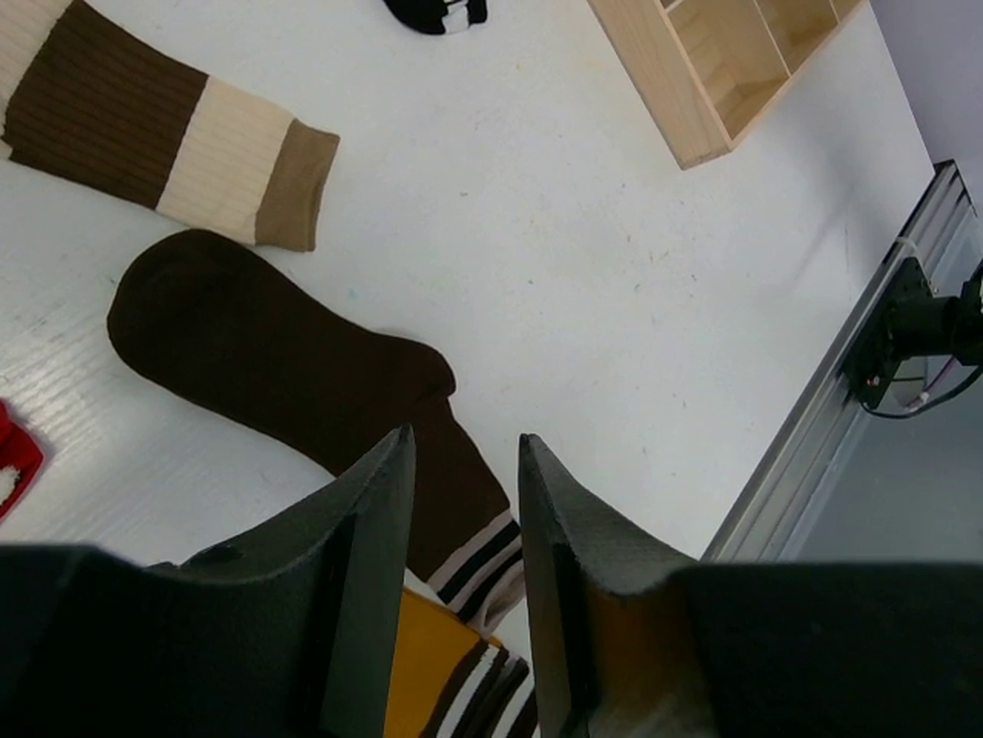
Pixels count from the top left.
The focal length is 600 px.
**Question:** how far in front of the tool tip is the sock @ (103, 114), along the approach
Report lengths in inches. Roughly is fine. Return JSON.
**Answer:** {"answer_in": 8}

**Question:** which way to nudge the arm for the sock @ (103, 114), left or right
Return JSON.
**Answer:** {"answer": "left"}

